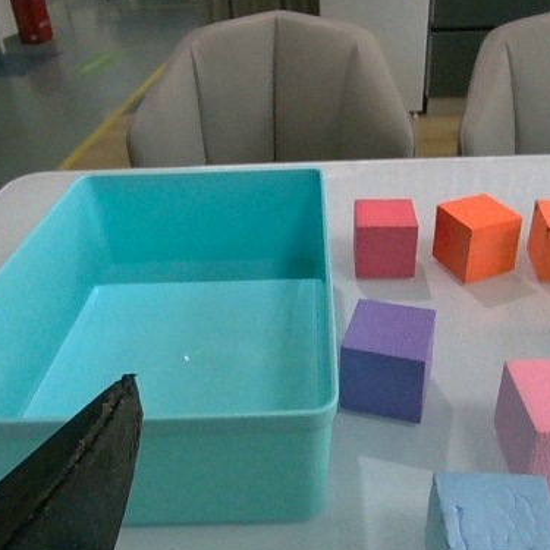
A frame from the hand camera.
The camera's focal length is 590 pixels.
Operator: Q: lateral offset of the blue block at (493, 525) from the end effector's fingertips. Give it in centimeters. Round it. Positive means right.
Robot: +8
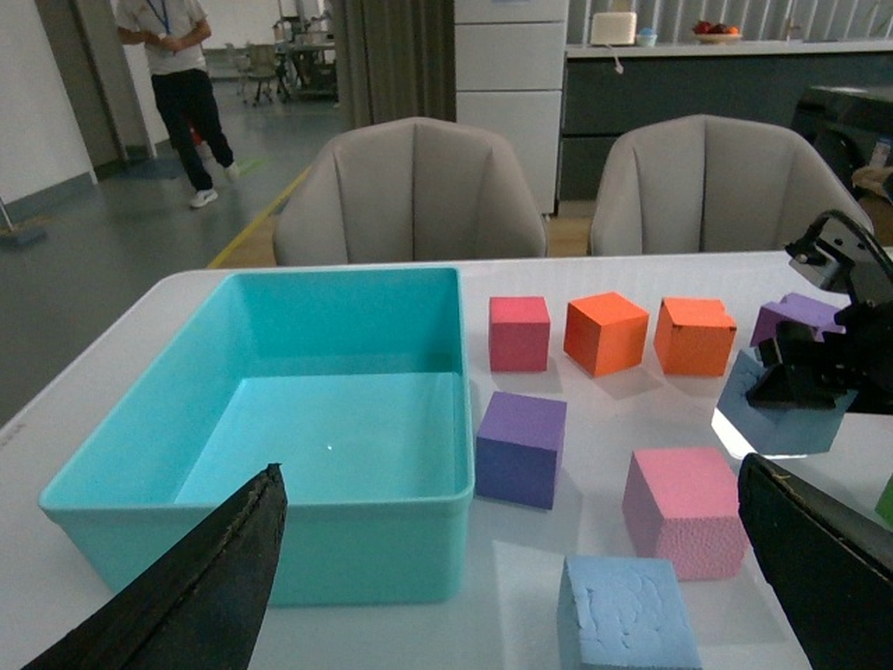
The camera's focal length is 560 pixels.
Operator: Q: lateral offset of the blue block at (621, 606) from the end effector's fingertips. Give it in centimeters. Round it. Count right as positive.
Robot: +8
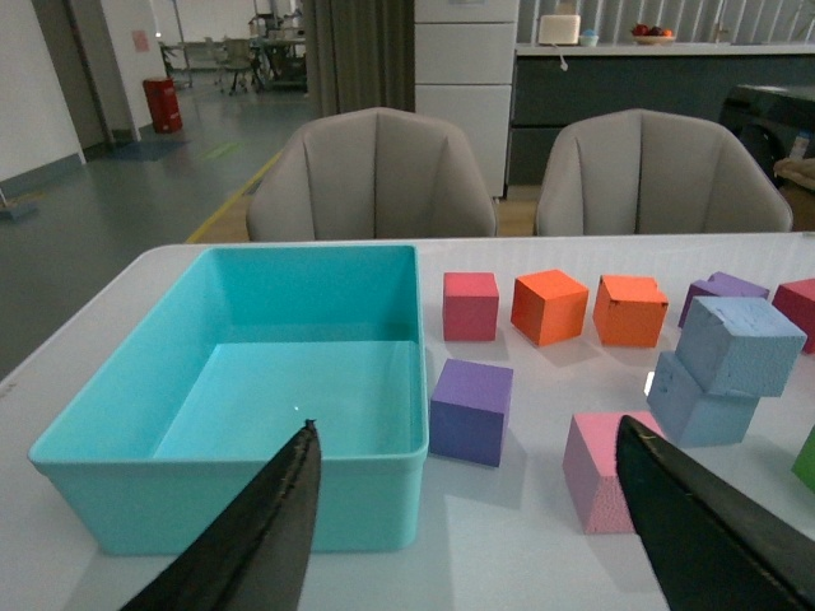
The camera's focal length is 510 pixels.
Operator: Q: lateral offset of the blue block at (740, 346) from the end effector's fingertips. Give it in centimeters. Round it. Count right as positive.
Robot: +24
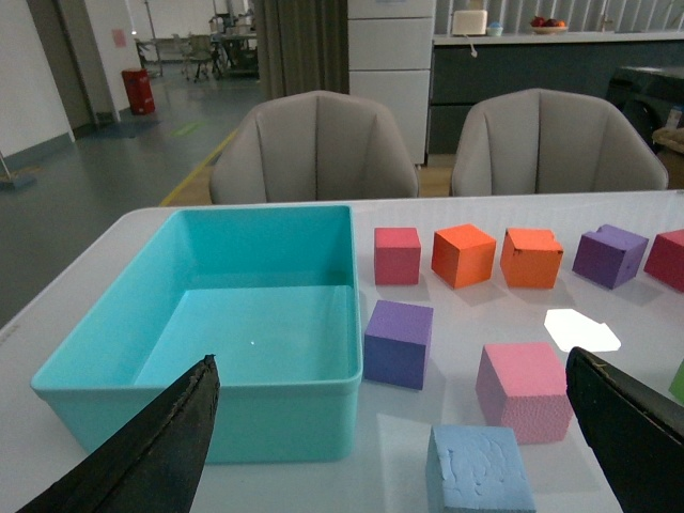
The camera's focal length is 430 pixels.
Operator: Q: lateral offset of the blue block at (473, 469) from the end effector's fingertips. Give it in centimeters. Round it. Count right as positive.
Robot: +8
